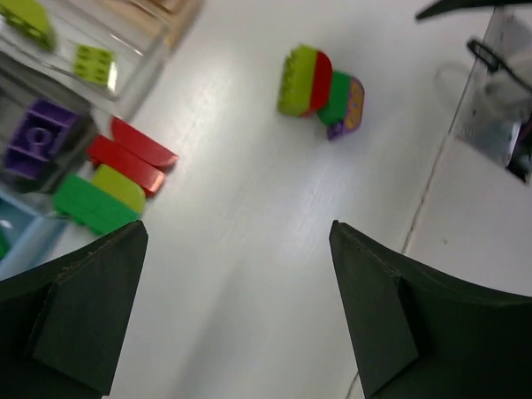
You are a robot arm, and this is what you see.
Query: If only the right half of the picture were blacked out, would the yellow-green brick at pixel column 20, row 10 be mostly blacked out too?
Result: no
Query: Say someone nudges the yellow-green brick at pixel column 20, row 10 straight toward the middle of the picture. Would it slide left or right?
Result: right
